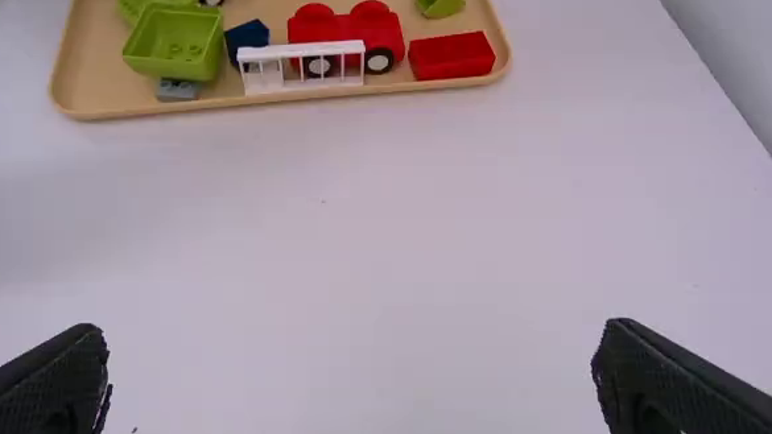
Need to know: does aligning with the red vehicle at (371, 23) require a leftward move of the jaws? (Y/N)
N.

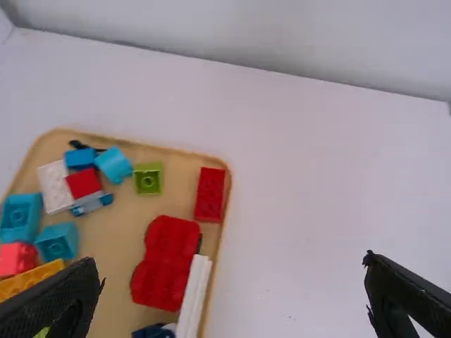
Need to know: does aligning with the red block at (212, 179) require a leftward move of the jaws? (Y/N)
Y.

